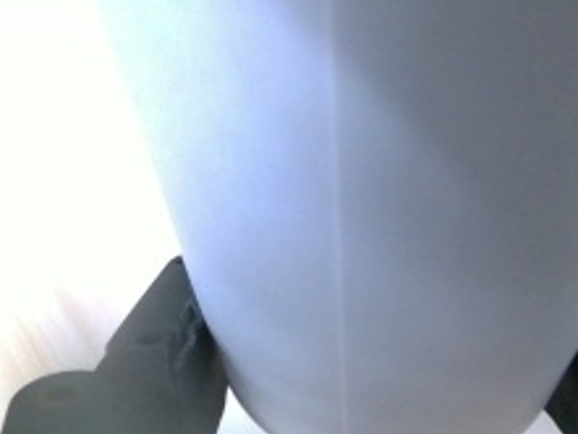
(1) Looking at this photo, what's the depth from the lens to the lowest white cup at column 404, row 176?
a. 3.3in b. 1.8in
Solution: b
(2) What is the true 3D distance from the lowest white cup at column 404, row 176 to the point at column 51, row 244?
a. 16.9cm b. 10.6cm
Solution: a
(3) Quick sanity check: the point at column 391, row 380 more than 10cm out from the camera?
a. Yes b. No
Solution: b
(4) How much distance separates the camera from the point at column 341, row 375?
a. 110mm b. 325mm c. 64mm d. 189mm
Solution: c
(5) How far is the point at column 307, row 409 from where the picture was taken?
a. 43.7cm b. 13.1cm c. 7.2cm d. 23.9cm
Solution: c
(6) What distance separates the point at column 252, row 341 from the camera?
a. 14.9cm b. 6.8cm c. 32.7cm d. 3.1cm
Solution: b
